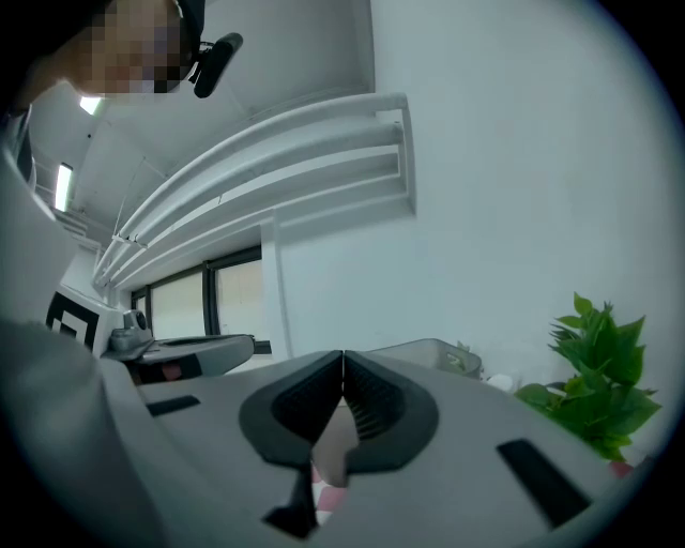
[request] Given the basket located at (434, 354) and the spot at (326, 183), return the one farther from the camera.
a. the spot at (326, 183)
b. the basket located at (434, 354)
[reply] a
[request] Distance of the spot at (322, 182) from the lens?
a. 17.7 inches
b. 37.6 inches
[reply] b
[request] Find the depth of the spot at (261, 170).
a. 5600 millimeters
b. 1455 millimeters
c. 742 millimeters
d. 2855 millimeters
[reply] c
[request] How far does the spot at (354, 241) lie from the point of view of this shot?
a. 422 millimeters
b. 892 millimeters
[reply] b
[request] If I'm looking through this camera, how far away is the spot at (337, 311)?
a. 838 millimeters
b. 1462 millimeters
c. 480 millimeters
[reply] a
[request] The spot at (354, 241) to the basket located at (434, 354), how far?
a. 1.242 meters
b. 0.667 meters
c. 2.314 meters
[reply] b
